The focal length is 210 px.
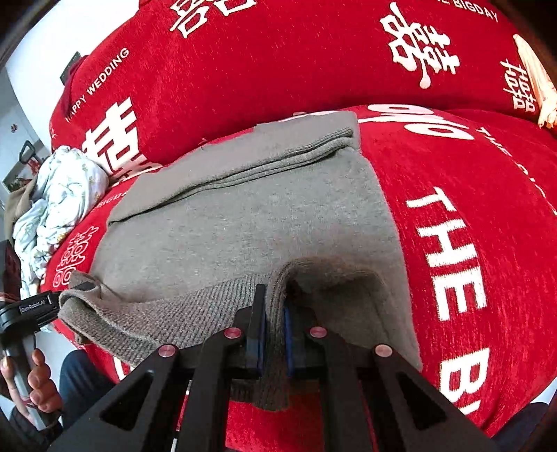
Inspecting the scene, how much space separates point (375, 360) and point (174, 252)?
0.193 meters

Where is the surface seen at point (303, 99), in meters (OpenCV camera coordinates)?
(0.062, -0.283, 0.372)

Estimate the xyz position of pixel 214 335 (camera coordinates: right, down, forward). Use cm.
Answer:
(-2.3, 3.9, 7.7)

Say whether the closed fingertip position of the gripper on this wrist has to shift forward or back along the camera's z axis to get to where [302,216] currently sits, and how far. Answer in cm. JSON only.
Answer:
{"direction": "forward", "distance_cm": 3.7}

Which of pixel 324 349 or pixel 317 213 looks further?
pixel 317 213

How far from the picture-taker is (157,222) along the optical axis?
0.243m

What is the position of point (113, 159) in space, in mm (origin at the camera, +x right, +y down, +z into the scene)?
(-526, -255, 526)

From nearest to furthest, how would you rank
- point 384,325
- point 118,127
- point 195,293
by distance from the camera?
1. point 384,325
2. point 195,293
3. point 118,127

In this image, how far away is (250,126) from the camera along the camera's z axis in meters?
0.445

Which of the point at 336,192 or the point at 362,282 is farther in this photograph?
the point at 336,192

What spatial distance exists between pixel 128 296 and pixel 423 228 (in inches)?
10.80

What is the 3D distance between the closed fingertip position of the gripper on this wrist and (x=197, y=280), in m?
0.072

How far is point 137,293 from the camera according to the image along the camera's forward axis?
0.589 ft

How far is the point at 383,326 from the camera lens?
98 mm

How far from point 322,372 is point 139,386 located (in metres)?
0.064

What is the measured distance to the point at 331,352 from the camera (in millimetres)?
66

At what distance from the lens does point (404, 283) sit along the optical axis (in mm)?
107

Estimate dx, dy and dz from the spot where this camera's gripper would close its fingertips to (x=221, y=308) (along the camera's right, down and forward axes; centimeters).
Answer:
(-3.4, 1.0, 0.0)

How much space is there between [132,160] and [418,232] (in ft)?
2.288

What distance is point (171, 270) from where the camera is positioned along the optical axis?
0.183 meters

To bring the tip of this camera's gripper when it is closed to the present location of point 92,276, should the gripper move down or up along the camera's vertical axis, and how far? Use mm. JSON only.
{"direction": "down", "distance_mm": 24}

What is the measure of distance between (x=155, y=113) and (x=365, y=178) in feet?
1.775

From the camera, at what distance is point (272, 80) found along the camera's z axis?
341mm

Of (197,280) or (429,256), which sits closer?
(429,256)

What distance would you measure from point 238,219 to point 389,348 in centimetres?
15.9

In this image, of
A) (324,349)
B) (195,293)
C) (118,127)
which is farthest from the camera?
(118,127)

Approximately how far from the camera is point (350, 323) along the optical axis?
0.107 m
